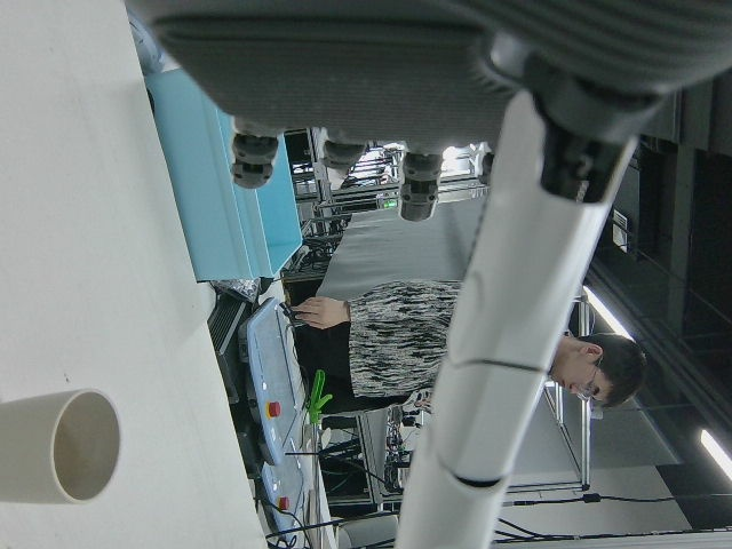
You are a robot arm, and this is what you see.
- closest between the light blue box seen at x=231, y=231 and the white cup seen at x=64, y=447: the white cup
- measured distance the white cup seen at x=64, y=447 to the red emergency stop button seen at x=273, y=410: 61.4 cm
